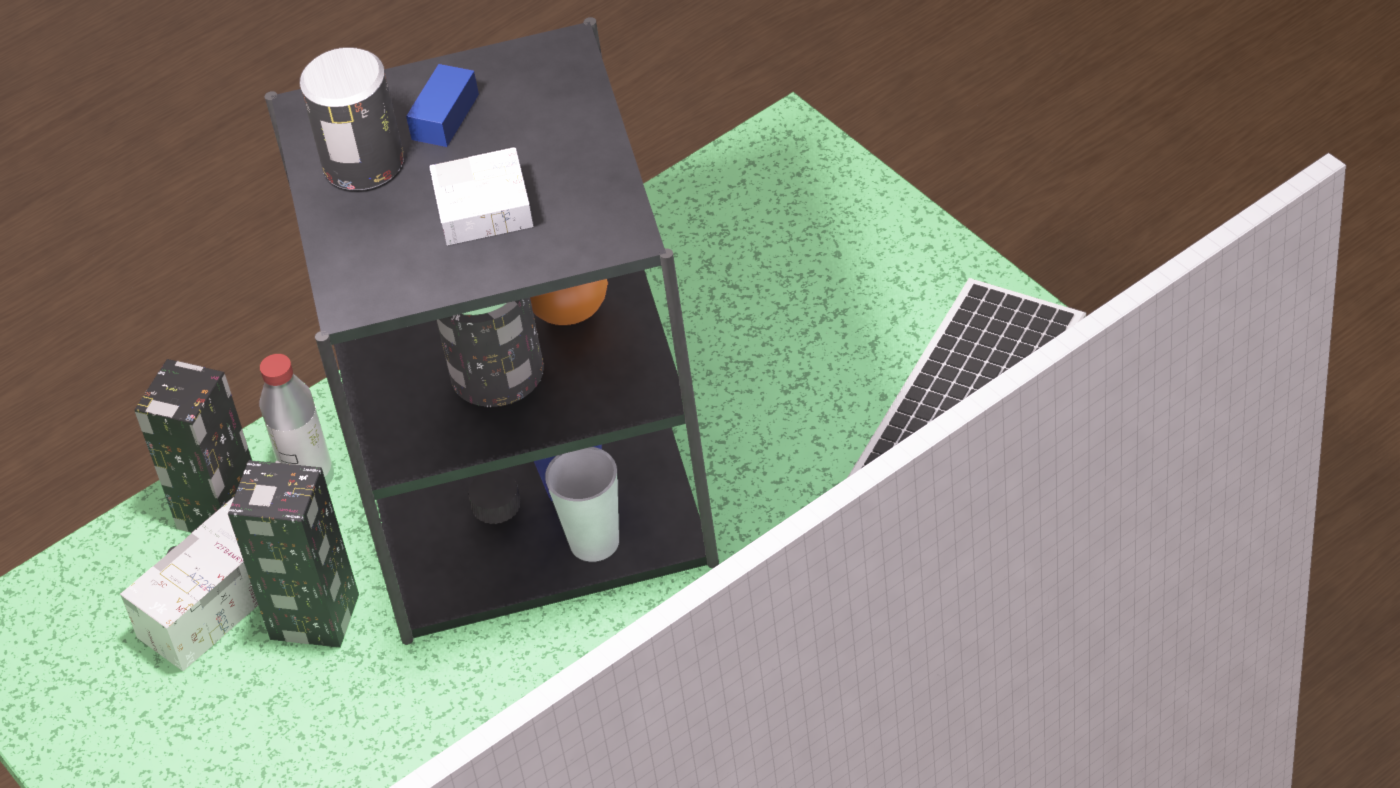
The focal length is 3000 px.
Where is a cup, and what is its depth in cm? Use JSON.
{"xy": [586, 501], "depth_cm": 281.6}
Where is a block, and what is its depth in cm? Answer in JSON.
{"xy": [442, 105], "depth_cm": 268.9}
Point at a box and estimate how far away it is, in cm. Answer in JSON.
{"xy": [294, 553], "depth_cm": 277.2}
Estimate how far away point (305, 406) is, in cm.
292.7
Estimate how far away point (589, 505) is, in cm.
282.2
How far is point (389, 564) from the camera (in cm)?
278.1
